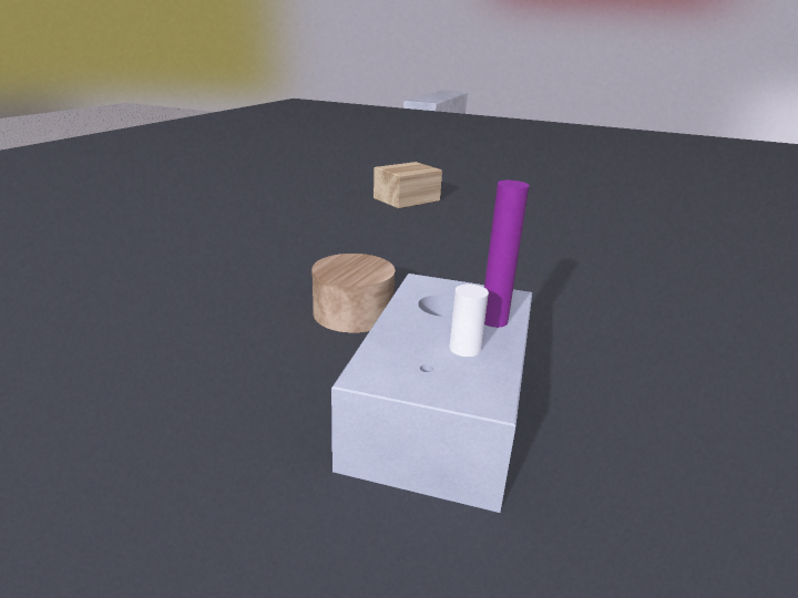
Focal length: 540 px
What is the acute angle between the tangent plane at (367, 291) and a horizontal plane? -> about 89°
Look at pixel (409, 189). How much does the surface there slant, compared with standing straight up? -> about 0°
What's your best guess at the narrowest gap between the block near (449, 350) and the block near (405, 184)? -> about 0.22 m
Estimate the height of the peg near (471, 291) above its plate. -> about 0.02 m
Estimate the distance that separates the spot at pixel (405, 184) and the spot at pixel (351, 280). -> about 0.21 m
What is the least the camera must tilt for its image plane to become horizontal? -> about 64°
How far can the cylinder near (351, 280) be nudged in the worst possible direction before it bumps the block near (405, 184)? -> about 0.17 m
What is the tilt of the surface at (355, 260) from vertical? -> about 90°
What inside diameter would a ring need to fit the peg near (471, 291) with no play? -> about 0.01 m
